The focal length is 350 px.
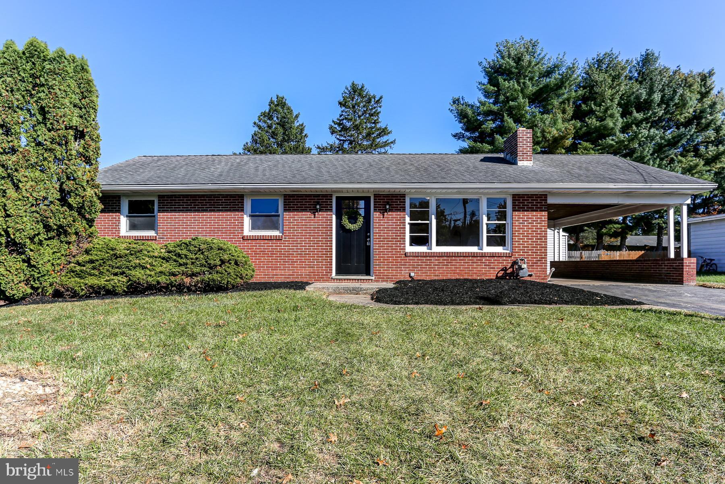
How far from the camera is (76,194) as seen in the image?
311 inches

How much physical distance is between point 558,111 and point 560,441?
2608cm

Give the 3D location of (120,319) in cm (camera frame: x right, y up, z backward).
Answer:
(-368, -117, -528)

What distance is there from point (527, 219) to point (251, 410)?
30.7 feet

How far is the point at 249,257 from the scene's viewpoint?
991 centimetres

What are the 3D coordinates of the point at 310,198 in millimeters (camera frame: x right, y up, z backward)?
(-1502, 1256, -10070)

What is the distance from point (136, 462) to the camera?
224 cm

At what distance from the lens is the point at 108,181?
386 inches

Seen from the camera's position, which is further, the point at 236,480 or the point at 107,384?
the point at 107,384

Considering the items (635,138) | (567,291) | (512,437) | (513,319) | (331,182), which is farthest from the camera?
(635,138)

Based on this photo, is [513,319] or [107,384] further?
[513,319]

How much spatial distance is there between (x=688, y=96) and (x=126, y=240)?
109 ft

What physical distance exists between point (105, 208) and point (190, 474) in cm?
1049

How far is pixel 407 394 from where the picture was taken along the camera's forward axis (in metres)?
3.03

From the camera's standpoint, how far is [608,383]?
320 centimetres

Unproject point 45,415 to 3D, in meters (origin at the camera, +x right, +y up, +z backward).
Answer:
(-2.41, -1.32, -2.64)

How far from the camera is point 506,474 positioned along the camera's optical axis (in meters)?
2.17

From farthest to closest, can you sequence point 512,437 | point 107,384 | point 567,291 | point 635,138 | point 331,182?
point 635,138 > point 331,182 > point 567,291 > point 107,384 > point 512,437

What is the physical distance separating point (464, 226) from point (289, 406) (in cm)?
830

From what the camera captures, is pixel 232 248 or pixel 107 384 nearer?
pixel 107 384

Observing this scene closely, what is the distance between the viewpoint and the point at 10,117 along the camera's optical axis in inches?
281

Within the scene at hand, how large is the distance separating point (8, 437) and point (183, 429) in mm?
1139

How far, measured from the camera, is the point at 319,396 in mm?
2994
